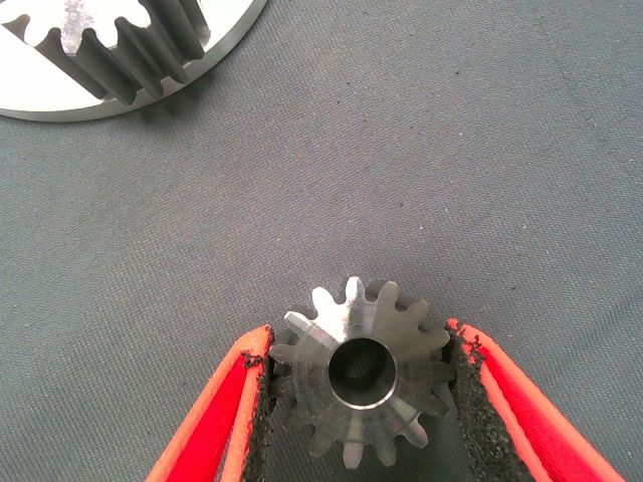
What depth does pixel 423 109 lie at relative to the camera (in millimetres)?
111

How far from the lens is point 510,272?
0.358 ft

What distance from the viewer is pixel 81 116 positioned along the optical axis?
0.106m

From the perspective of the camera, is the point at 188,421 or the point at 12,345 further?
the point at 12,345

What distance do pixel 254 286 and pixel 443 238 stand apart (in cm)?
5.5

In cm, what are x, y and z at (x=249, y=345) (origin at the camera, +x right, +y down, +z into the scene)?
(-1.7, 2.4, 8.3)

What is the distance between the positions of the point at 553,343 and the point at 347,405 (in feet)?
0.215

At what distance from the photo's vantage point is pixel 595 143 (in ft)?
0.367

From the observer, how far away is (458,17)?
0.114m

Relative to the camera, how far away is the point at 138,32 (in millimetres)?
80

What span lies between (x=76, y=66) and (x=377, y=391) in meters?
0.097

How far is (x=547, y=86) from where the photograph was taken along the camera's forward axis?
11.3cm

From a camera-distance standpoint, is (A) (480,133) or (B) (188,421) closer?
(B) (188,421)

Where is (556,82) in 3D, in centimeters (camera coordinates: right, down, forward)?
(6.7, -4.5, 11.3)

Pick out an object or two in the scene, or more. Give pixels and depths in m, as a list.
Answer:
- smaller gear [359, 373]: 0.088 m

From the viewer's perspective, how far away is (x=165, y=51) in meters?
0.088

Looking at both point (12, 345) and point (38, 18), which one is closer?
point (38, 18)

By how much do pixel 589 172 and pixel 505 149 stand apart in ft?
0.083
